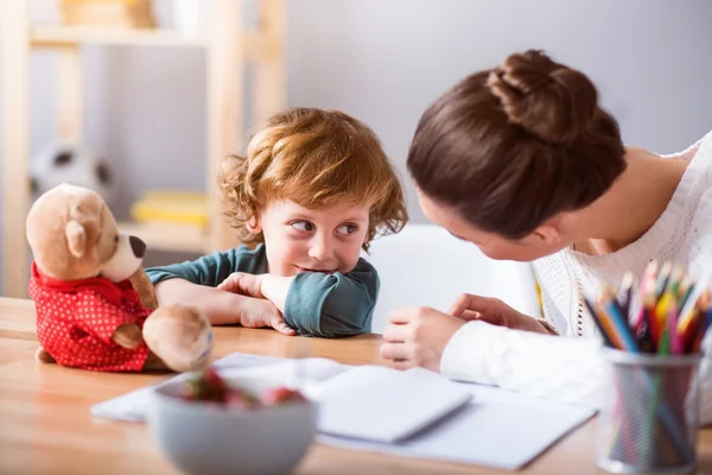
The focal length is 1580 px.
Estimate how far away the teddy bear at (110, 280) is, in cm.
169.0
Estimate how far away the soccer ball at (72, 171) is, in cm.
398.7
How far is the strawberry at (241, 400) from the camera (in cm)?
138.1
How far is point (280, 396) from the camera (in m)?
1.396
